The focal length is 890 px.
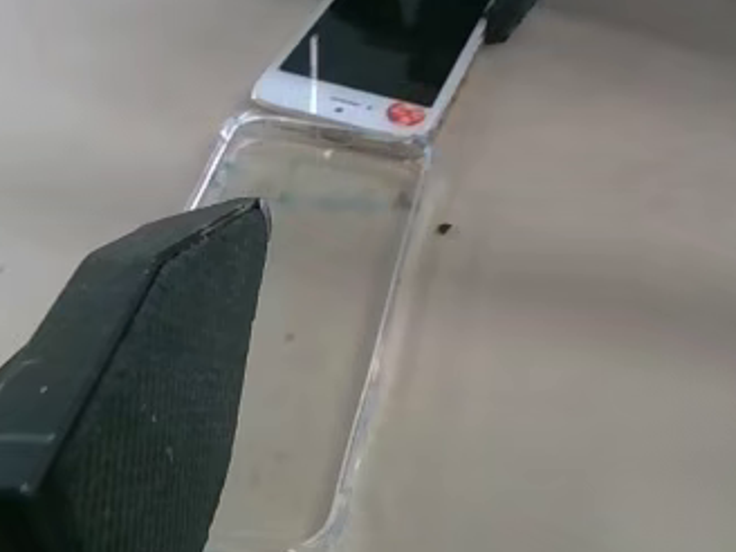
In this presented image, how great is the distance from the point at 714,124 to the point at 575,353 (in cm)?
10.4

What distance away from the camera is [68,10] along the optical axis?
0.29m

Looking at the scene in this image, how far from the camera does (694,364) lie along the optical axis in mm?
201

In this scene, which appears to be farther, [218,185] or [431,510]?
[218,185]

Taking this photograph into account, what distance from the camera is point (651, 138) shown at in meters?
0.26

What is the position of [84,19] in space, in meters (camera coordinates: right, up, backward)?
(-0.088, 0.081, -0.285)

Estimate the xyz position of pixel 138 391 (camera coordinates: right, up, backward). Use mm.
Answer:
(-17, -9, -72)

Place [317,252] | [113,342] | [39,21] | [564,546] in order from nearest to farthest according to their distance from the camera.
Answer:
[113,342] → [564,546] → [317,252] → [39,21]

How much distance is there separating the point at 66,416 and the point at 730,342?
177mm

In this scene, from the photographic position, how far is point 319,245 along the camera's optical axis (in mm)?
227

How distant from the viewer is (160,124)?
254 mm

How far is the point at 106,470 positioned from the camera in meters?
0.07

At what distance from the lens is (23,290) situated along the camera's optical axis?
0.705 feet

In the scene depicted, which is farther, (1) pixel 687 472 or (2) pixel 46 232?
(2) pixel 46 232

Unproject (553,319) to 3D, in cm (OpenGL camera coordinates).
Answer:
(4.4, -1.0, -21.1)

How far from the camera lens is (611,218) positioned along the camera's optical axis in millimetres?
233

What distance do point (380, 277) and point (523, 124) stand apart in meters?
0.07

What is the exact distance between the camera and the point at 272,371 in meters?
0.20

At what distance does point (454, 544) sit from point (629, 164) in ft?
0.41

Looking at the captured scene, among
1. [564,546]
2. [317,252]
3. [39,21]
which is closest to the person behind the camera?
[564,546]

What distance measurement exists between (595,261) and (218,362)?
15.3 centimetres

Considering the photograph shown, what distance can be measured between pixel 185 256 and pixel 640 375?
0.469 feet

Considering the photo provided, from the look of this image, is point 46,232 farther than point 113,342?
Yes
